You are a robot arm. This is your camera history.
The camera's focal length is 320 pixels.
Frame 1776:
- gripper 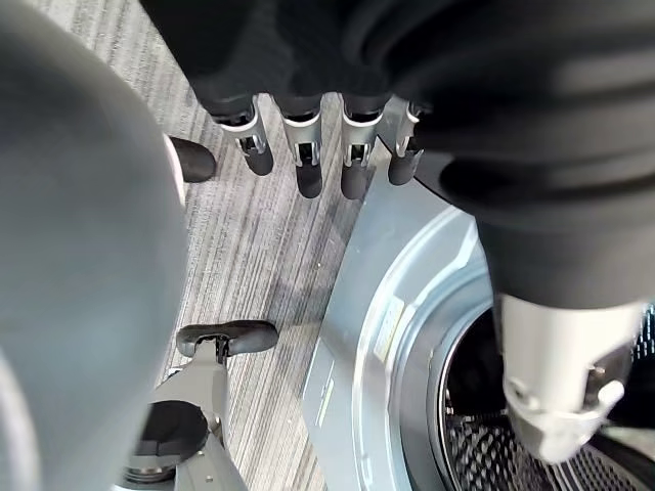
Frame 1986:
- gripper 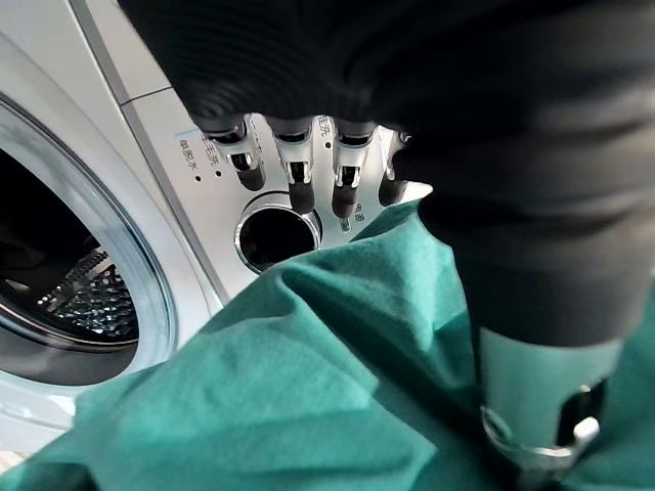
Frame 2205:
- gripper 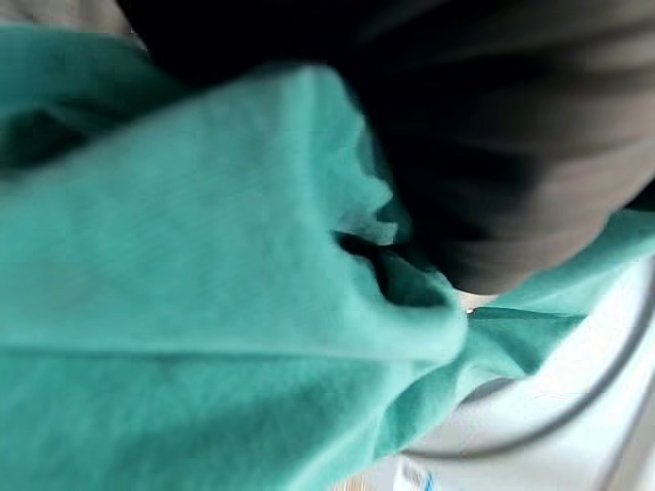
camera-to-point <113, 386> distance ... 0.07 meters
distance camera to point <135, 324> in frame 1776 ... 0.14 meters
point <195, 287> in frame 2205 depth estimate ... 0.07 meters
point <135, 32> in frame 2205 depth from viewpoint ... 0.08 meters
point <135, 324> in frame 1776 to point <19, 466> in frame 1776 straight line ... 0.06 meters
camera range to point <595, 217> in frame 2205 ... 0.08 meters
